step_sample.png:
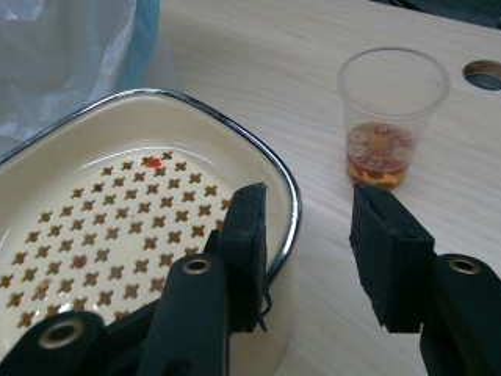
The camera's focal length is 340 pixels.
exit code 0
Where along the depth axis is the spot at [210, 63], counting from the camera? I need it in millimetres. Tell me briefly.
It's roughly 413 millimetres from the lens.
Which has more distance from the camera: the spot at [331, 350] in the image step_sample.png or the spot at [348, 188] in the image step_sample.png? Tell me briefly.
the spot at [348, 188] in the image step_sample.png
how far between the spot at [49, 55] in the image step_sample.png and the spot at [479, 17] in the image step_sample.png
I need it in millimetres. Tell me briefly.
Around 1748 millimetres.
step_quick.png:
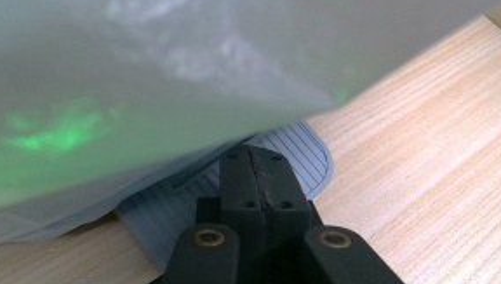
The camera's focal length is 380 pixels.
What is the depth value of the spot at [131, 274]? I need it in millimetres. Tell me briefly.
It's about 94 millimetres away.
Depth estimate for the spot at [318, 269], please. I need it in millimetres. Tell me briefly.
Somewhere near 65 millimetres.
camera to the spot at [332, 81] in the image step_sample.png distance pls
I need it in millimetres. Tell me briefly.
The depth is 357 millimetres.
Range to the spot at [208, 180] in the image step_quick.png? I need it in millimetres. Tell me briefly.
112 millimetres.
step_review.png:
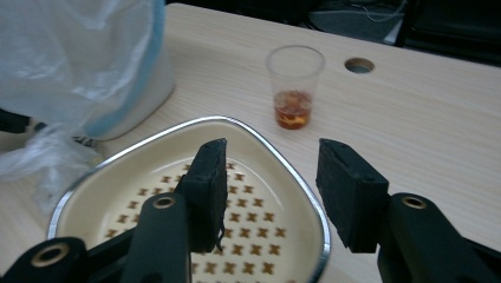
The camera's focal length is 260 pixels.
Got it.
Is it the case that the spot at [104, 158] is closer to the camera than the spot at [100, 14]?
No.
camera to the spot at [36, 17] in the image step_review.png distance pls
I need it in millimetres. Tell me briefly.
It's roughly 232 millimetres from the lens.
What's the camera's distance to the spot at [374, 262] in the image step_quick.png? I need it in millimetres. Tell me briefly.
The camera is 67 millimetres from the spot at [374, 262] in the image step_quick.png.
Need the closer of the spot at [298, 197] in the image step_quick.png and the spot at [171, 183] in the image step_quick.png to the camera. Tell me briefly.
Pretty sure it's the spot at [298, 197] in the image step_quick.png.
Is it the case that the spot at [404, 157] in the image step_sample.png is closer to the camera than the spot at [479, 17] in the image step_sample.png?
Yes.
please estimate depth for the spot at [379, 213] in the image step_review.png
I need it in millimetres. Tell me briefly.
It's roughly 72 millimetres from the lens.
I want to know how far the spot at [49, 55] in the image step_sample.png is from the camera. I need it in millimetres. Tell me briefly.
Maybe 224 millimetres.
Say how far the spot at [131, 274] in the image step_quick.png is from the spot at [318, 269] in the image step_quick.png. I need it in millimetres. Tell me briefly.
About 54 millimetres.
